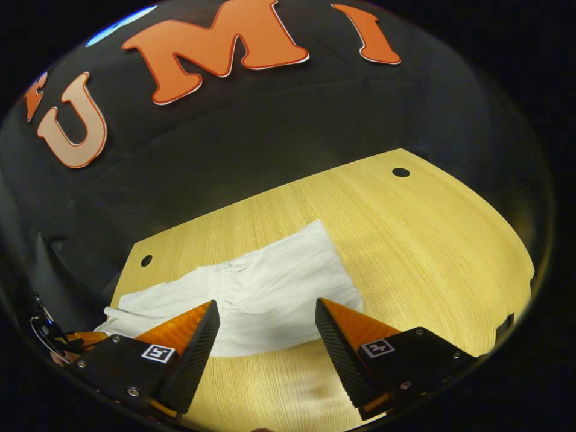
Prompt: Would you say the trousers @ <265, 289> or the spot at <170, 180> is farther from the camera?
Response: the spot at <170, 180>

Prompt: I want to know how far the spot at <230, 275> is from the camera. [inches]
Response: 14.1 in

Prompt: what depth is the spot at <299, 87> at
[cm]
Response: 36.5 cm

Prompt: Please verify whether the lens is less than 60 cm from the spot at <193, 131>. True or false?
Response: true

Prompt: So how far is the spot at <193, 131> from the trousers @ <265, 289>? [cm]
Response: 42.7 cm

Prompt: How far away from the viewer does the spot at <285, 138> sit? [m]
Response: 0.477 m

